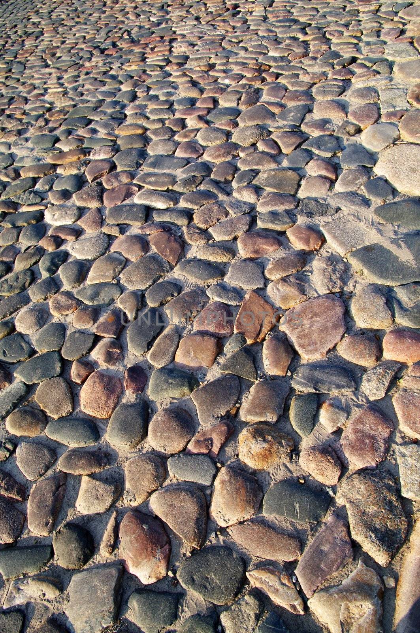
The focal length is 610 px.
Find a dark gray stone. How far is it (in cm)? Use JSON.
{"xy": [213, 574], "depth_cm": 126.2}
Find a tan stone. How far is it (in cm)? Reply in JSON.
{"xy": [144, 546], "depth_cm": 132.1}
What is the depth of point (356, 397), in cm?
143.1
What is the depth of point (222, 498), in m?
1.35
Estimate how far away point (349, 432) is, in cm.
137.4
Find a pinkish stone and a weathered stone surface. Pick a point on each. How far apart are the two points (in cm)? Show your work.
Pinkish stone: at (324, 554), depth ≈ 122.9 cm
Weathered stone surface: at (373, 513), depth ≈ 124.5 cm
Offset in the image plane ≈ 12.9 cm
Depth offset = 124.5 - 122.9 = 1.6 cm
Straight-line distance = sqrt(offset in the image plane^2 + depth offset^2) = sqrt(12.9^2 + 1.6^2) = 13.0 cm
